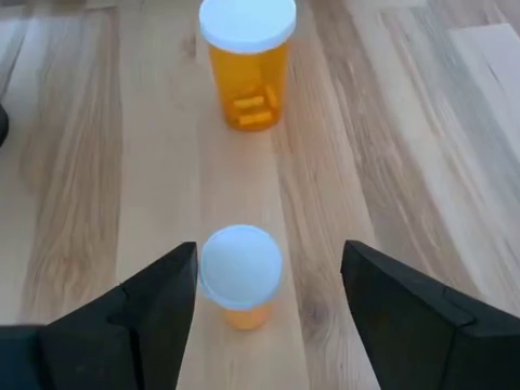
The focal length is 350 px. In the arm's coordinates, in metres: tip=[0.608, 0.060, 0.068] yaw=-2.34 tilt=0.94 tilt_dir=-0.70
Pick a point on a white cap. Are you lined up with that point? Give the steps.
White cap: pixel (242, 274)
Going straight down, the gripper lands at: (273, 258)
Gap right in the image: about -0.011 m
Gap up in the image: about -0.005 m
Image right, in the arm's axes = (cos(yaw), sin(yaw)) = (cos(-2.34), sin(-2.34)) = (-0.696, -0.718)
Image up, in the arm's axes = (-sin(yaw), cos(yaw)) = (0.718, -0.696)
Move = gap right * image right + gap up * image up = -0.011 * (-0.696, -0.718) + (-0.005) * (0.718, -0.696) = (0.004, 0.011) m
Target = tip + move = (0.608, 0.060) + (0.004, 0.011) = (0.612, 0.071) m
Length of the move = sqrt(0.004^2 + 0.011^2) = 0.012 m
Lined up (within 0.02 m)? 0.012 < 0.02, so yes
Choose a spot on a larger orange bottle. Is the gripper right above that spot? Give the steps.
Larger orange bottle: pixel (248, 60)
Going straight down, the gripper lands at: (273, 258)
Gap right in the image: about -0.006 m
Gap up in the image: about 0.100 m
Image right, in the arm's axes = (cos(yaw), sin(yaw)) = (cos(-2.34), sin(-2.34)) = (-0.696, -0.718)
Image up, in the arm's axes = (-sin(yaw), cos(yaw)) = (0.718, -0.696)
Move = gap right * image right + gap up * image up = -0.006 * (-0.696, -0.718) + 0.100 * (0.718, -0.696) = (0.076, -0.065) m
Target = tip + move = (0.608, 0.060) + (0.076, -0.065) = (0.684, -0.005) m
Length of the move = sqrt(0.076^2 + (-0.065)^2) = 0.100 m
Lined up (within 0.02 m)? 0.100 >= 0.02, so no
